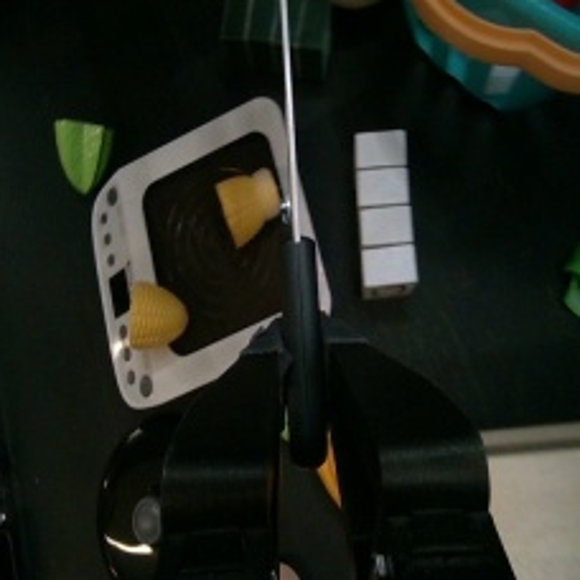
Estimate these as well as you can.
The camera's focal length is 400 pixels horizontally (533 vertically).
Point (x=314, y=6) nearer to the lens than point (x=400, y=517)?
No.
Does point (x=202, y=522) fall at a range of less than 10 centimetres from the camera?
Yes.
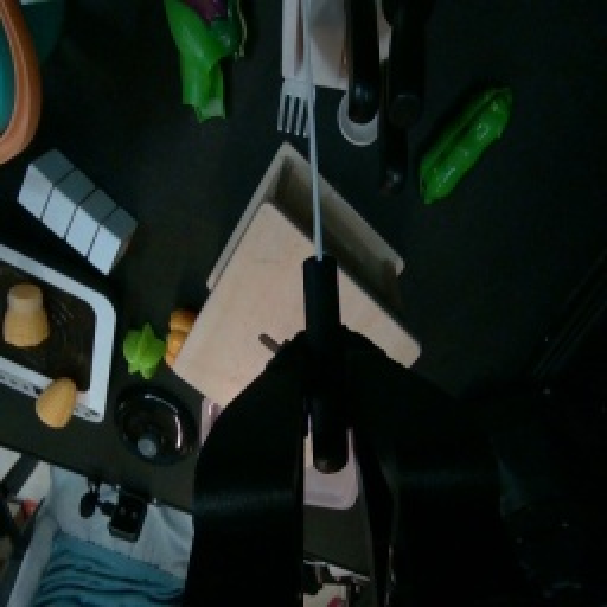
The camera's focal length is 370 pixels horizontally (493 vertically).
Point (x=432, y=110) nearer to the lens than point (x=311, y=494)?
Yes.
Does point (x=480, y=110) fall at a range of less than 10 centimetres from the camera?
No.
